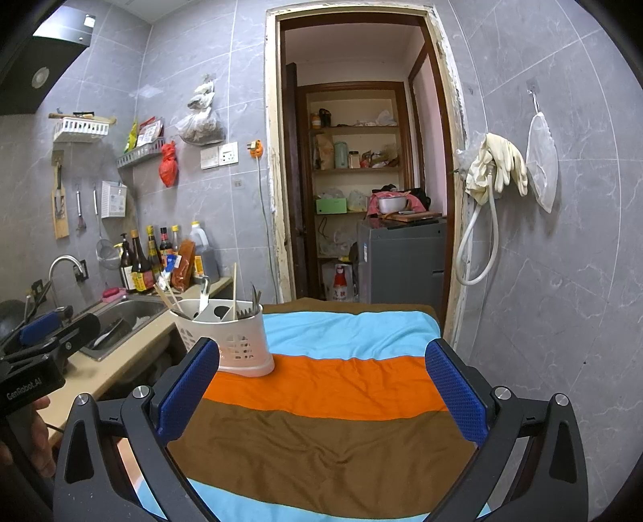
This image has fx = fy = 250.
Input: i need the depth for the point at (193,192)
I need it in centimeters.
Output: 90.9
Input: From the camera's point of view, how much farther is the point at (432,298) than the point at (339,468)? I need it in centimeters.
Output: 109.2
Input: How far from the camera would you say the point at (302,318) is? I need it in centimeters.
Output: 57.7
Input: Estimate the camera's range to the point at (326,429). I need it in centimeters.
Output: 28.6
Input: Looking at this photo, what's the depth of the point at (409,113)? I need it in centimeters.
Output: 172.9
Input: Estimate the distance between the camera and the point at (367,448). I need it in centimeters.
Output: 24.8
